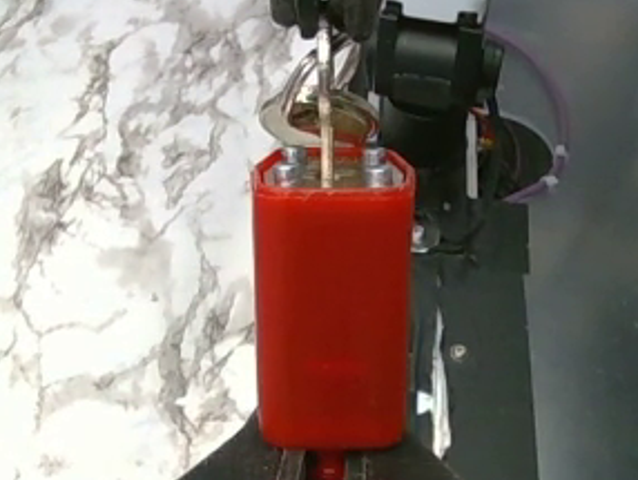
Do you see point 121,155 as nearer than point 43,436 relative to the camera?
No

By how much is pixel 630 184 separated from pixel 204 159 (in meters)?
0.329

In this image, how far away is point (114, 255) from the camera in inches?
24.38

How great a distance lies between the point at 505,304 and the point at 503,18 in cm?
32.0

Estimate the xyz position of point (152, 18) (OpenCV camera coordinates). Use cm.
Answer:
(-14.6, -19.4, 78.8)

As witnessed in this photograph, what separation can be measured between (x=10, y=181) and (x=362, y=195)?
0.616 metres

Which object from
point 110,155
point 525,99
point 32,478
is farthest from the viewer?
point 525,99

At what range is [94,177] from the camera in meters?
0.666

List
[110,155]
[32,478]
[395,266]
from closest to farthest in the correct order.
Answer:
[395,266], [32,478], [110,155]

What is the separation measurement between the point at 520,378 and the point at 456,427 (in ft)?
0.185

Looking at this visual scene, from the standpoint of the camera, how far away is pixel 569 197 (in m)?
0.654

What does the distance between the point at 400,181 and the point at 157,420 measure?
0.467m

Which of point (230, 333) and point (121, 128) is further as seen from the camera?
point (121, 128)

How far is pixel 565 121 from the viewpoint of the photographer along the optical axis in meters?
0.707

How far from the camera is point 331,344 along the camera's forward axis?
0.097 metres

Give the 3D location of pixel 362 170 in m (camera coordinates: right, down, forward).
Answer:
(0.005, -0.008, 0.098)

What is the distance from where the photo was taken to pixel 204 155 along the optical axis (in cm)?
68.1

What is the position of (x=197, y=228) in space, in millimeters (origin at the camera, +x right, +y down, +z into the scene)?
(-86, -8, 635)

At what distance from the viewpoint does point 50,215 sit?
25.27 inches

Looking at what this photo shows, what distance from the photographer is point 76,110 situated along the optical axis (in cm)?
71.3

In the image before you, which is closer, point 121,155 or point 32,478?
point 32,478

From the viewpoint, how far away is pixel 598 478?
50.9cm

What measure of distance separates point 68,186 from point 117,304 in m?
0.118
